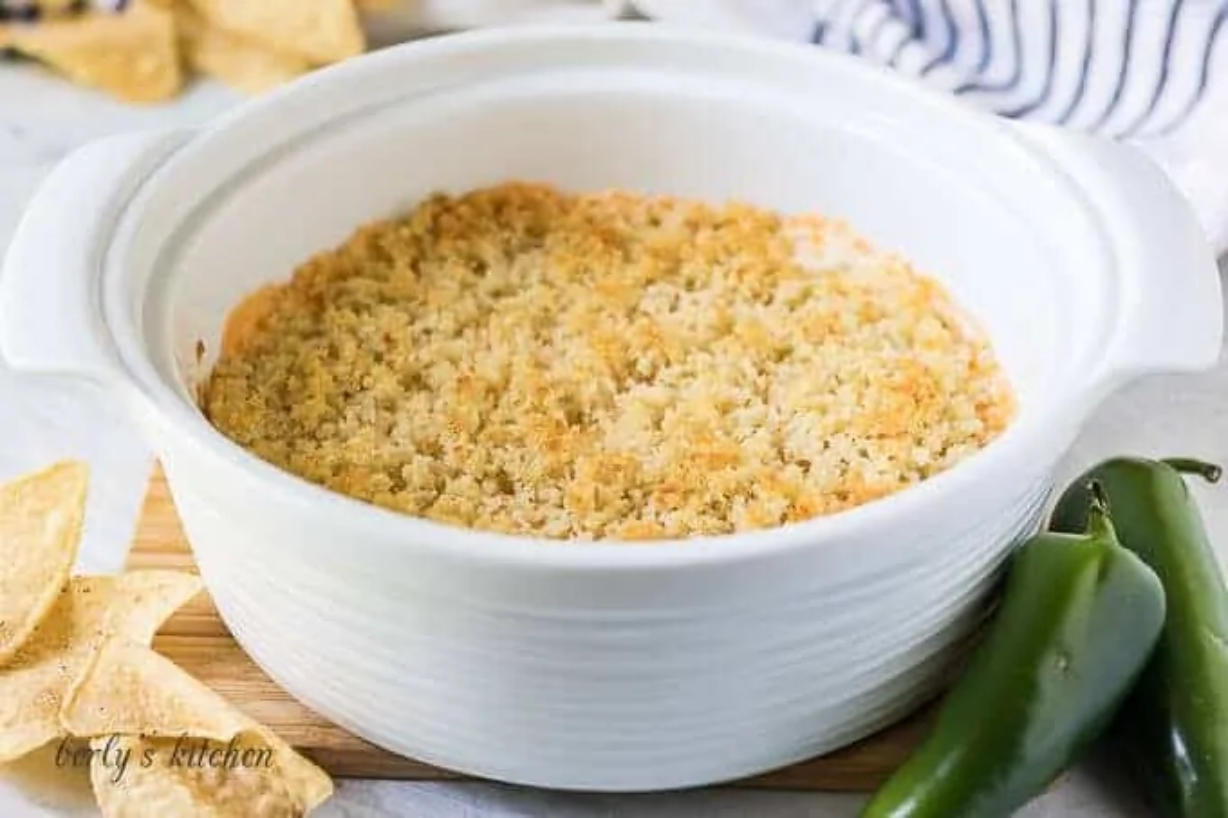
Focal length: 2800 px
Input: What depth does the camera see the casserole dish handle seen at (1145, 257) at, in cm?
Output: 66.6cm
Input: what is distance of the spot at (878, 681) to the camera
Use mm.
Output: 649mm
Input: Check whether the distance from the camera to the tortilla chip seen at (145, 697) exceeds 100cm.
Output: no
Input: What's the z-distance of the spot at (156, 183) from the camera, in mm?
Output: 700mm
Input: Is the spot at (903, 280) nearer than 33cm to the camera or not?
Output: no
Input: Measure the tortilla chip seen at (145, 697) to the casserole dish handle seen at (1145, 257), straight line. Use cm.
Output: 25.8cm
